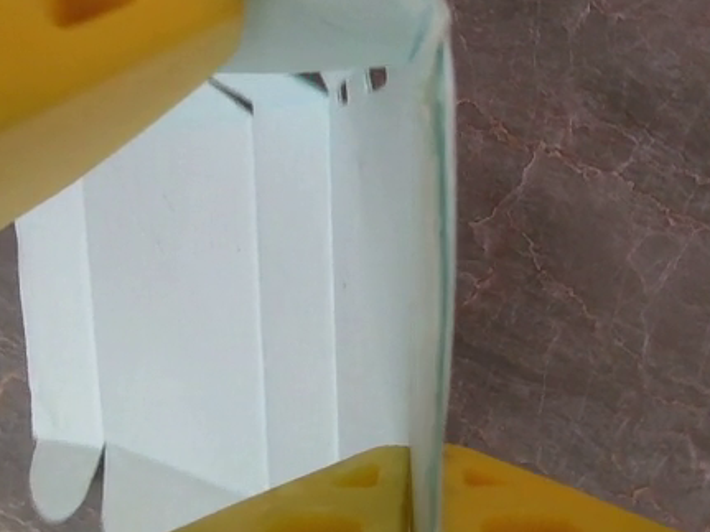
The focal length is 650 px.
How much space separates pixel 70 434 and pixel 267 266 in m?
0.146

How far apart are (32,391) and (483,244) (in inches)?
8.54

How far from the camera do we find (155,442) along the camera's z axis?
0.281 metres

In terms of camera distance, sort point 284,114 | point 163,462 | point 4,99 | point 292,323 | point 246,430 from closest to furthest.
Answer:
1. point 4,99
2. point 284,114
3. point 292,323
4. point 246,430
5. point 163,462

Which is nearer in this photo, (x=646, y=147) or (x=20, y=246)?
(x=646, y=147)

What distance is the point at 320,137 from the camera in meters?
0.205

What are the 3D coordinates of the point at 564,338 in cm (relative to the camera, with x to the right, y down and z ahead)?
(8.7, 3.0, 26.2)

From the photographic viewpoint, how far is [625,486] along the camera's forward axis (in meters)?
0.263

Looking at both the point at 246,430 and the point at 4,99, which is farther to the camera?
the point at 246,430

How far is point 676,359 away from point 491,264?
0.085 meters

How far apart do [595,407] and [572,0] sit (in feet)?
0.548

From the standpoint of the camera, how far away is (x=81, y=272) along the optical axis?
0.280 meters

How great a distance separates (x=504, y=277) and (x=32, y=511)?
24.6cm

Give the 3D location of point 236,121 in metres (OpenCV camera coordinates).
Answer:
(-0.039, -0.049, 0.219)

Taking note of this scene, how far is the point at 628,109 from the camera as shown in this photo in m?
0.246

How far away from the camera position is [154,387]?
27.4 cm

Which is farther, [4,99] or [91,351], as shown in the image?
[91,351]

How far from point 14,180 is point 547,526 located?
0.206 feet

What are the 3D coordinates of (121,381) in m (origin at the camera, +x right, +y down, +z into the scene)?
(-0.097, 0.048, 0.284)

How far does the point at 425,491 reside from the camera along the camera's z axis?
0.251ft

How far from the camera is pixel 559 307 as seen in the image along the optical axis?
26.0cm

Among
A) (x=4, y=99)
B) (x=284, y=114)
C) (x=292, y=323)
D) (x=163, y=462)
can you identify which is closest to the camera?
(x=4, y=99)

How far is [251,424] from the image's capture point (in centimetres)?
25.2
